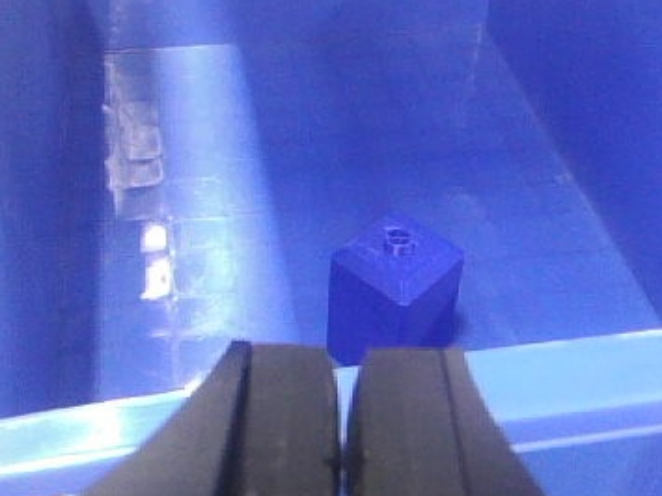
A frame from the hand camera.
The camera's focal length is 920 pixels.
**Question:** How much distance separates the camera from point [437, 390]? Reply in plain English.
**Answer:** Estimated at 105 mm.

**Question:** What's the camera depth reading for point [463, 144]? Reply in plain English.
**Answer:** It's roughly 589 mm from the lens.

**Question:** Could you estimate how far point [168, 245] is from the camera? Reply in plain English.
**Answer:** I'd say 512 mm.

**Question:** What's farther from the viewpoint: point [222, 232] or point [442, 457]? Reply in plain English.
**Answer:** Probably point [222, 232].

